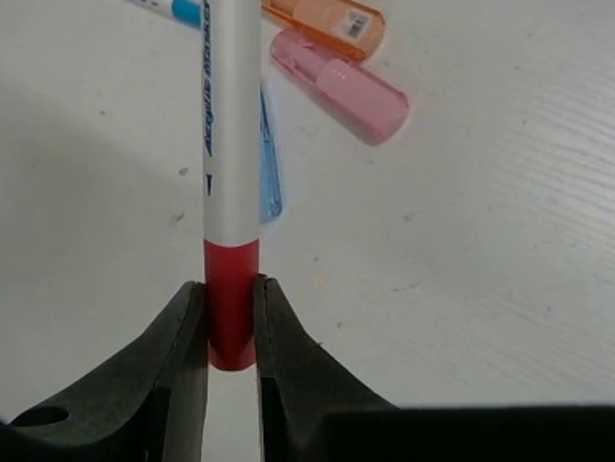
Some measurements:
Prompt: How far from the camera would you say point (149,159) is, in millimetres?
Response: 364 mm

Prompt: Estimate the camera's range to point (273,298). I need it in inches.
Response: 5.1 in

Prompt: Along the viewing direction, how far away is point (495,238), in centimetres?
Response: 30.7 cm

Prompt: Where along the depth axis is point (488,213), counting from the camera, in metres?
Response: 0.310 m

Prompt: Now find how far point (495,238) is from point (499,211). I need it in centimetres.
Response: 1.3 cm

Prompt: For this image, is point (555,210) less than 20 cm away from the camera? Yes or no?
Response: no

